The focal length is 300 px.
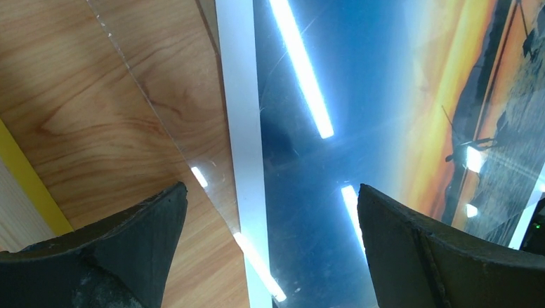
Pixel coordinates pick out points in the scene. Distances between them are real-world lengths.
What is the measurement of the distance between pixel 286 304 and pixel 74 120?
0.604 ft

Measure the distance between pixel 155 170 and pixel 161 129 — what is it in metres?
0.020

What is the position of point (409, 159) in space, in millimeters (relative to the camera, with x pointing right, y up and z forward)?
(94, -4, 207)

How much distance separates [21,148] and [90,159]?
0.023m

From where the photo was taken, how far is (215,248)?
175 mm

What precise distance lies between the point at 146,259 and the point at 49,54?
81mm

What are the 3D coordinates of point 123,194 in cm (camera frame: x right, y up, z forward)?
(-6.8, -1.9, 13.8)

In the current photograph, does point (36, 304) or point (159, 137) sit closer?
point (36, 304)

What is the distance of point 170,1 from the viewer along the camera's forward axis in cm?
12.0

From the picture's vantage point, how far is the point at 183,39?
5.03 inches

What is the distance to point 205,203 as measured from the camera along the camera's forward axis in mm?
161

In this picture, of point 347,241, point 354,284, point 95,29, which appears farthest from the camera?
point 354,284

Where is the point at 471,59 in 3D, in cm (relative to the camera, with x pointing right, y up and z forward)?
(12.6, 5.9, 19.0)

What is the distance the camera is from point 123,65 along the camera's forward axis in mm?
121

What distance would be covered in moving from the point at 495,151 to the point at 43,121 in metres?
0.292

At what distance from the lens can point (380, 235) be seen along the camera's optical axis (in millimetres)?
118

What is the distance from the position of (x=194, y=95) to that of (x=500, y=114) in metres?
0.220

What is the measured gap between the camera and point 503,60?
201mm

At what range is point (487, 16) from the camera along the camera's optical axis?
181 mm

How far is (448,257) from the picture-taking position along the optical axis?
73 millimetres

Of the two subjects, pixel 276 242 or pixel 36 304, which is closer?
pixel 36 304

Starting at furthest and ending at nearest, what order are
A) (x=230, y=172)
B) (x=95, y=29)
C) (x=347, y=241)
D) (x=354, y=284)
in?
(x=354, y=284), (x=347, y=241), (x=230, y=172), (x=95, y=29)
